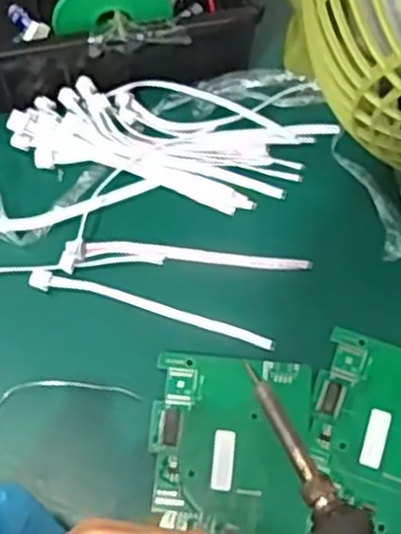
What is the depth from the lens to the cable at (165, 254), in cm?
43.1
